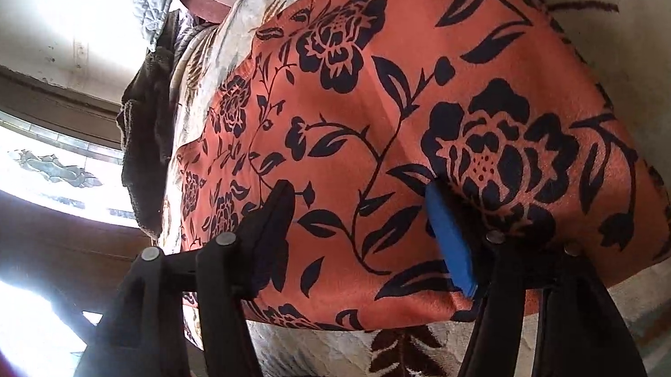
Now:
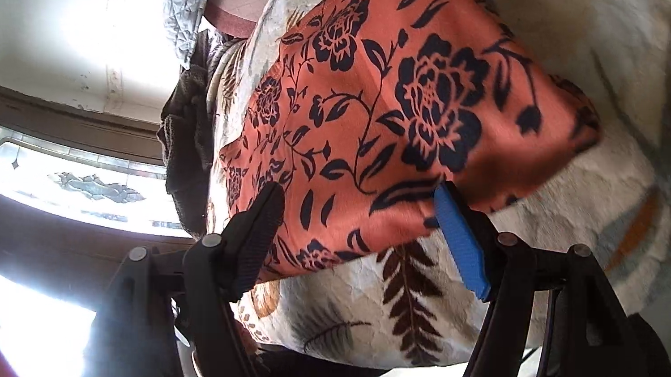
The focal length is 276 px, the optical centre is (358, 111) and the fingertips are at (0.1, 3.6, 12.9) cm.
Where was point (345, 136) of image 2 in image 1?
[337, 182]
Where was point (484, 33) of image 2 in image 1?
[579, 98]
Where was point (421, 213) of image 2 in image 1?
[453, 305]
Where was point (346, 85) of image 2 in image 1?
[343, 113]
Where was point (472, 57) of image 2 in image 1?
[557, 130]
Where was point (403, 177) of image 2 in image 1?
[429, 255]
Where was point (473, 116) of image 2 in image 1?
[548, 216]
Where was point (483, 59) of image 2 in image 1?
[572, 136]
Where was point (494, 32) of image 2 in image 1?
[594, 100]
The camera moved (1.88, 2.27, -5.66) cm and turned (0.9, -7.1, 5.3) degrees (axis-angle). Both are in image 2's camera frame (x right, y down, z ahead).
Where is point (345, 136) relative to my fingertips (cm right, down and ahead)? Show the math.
Match in image 1: (337, 182)
Lens distortion: small
With the camera's turn undone = (337, 182) rotated by (-0.9, 7.1, -5.3) degrees = (378, 187)
Parallax in y = 187 − 136 = 51 px
Pixels from centre = 187 − 111 = 76 px
Depth = (focal length × move down − pixels from centre × move ahead) ÷ parallax = (276 × 2.27 − 76 × (-5.66)) ÷ 51 = (626.52 − (-430.16)) ÷ 51 = 1056.68 ÷ 51 = 20.7 cm
Right of the camera = (x − centre x) × depth ÷ focal length = (345 − 358) × 20.7 ÷ 276 = -1.0 cm
Down from the camera = (y − centre y) × depth ÷ focal length = (136 − 111) × 20.7 ÷ 276 = 1.9 cm
Offset = (right, down, depth) − fingertips = (-1.0, 1.9, 20.7) − (0.1, 3.6, 12.9) = (-1.1, -1.7, 7.8) cm
Between the fingers? no
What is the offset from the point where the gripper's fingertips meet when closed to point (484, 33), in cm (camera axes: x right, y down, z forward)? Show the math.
Match in image 1: (579, 98)
Lens distortion: too large to triangulate
Estimated depth ≈ 11.3 cm
Right of the camera ≈ 5.8 cm
Down from the camera ≈ -3.5 cm
Offset = (right, down, depth) − fingertips = (5.8, -3.5, 11.3) − (0.1, 3.6, 12.9) = (5.7, -7.1, -1.6) cm
Between the fingers? no
